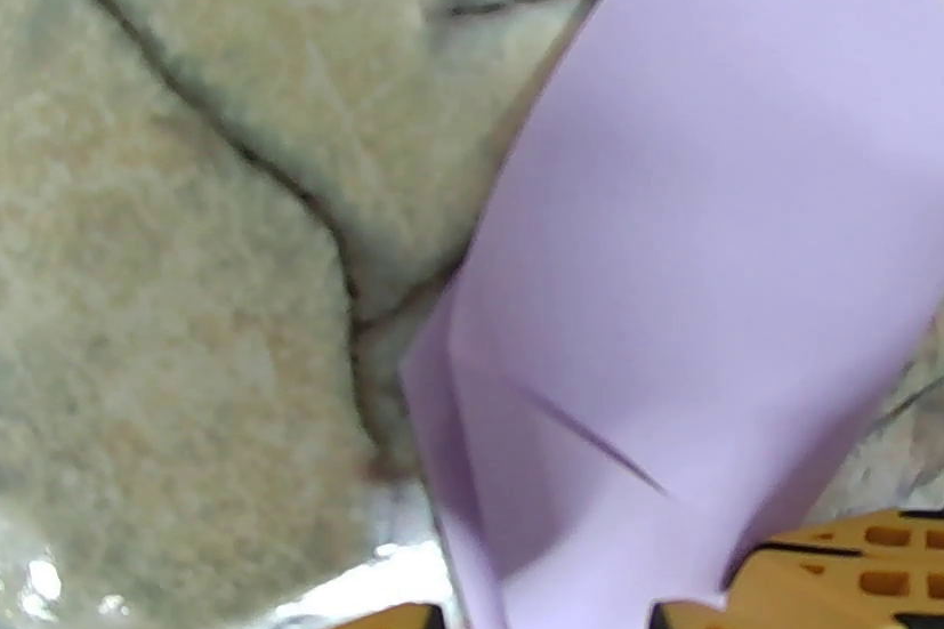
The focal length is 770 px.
Input: If the paper at (745,190) were knocked straight sideways toward the closer of the photo's left and right edges, which edge would it head for, left or right?
Options: left | right
Output: right
Input: Does moving the paper at (745,190) to the image centre require increasing its x-coordinate?
Options: yes | no
Output: no
